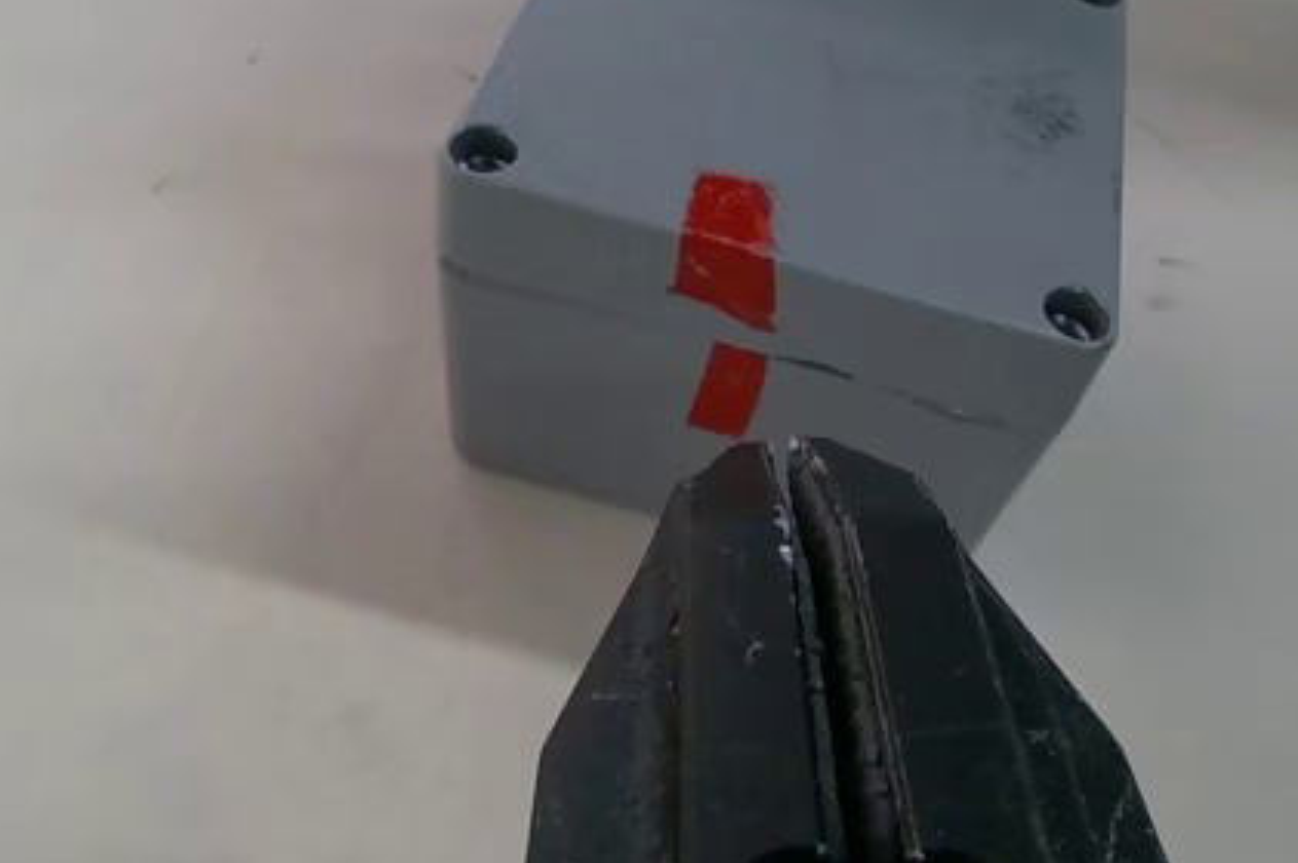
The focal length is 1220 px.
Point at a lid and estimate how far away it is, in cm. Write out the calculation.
Location: (837, 78)
Edge pixels: (502, 51), (1117, 211)
Span in the image = √((1117 - 502)² + (211 - 51)²) = 635 px
Real span ≈ 7.4 cm
Depth = focal length × real span / span in the image = 1220 × 7.4 / 635 = 14.2 cm
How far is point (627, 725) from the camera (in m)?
0.067
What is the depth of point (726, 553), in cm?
7.5
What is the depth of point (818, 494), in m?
0.082
